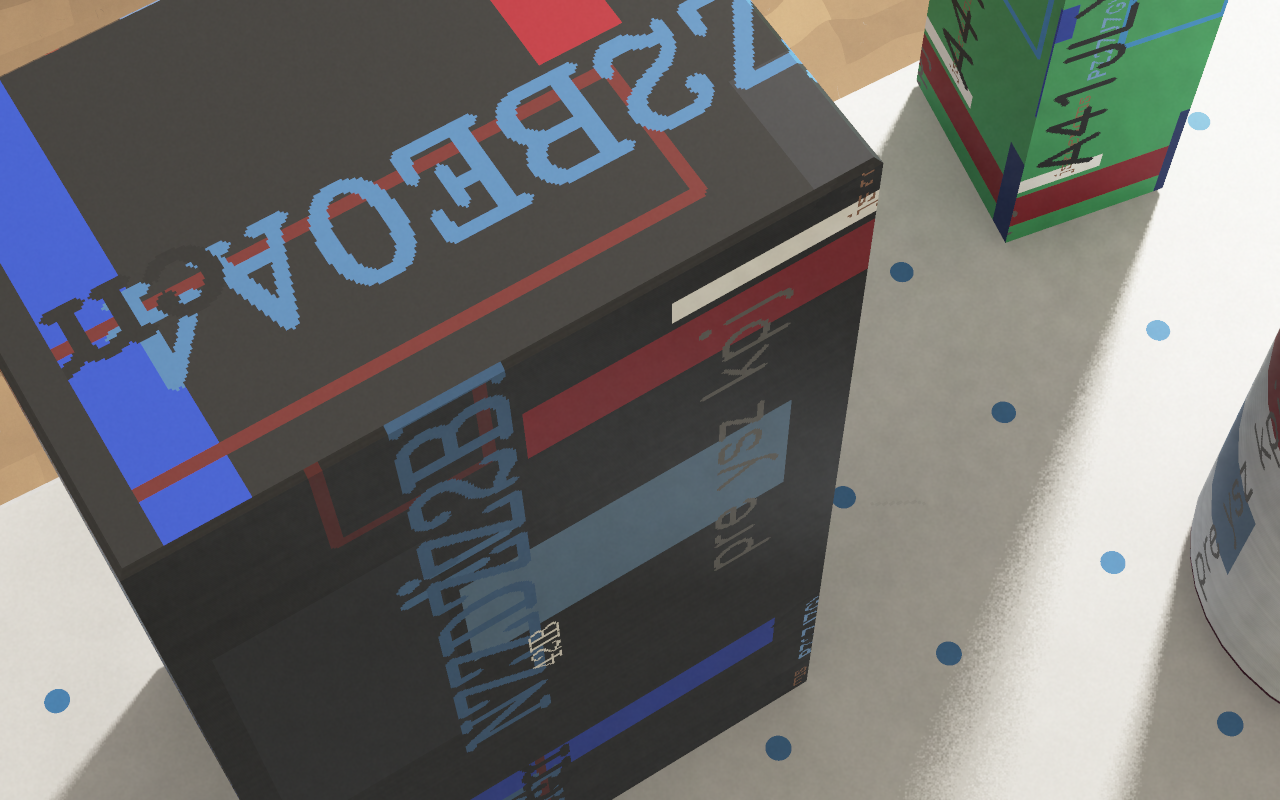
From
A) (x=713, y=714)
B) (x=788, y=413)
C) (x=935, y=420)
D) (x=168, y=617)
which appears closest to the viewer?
(x=168, y=617)

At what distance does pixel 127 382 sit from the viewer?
0.768 feet

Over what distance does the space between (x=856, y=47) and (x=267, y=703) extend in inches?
42.35

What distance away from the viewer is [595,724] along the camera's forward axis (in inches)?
13.51

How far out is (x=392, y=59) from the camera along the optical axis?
253 millimetres

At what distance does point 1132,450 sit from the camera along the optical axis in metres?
0.410

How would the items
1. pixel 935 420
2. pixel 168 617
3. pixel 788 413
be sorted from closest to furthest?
1. pixel 168 617
2. pixel 788 413
3. pixel 935 420

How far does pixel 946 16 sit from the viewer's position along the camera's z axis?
0.419m

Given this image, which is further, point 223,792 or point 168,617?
point 223,792

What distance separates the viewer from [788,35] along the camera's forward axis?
4.289 ft

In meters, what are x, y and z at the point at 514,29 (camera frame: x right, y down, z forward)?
(-0.014, -0.042, 0.255)

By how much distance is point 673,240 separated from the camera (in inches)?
9.50

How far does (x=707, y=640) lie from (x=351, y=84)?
0.403ft

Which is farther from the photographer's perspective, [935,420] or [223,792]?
[935,420]

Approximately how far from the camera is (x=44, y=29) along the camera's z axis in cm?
131.6

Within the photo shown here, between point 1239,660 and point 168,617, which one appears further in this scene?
point 1239,660

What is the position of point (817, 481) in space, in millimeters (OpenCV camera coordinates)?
(25, 11, 314)

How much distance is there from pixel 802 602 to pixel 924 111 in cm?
13.2

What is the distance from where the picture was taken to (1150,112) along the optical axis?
40.7 cm

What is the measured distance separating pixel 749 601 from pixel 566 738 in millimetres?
35

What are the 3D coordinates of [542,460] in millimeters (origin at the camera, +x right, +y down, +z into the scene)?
(-11, 7, 258)

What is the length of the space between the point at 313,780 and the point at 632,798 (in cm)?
9.6

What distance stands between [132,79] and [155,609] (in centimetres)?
6.1
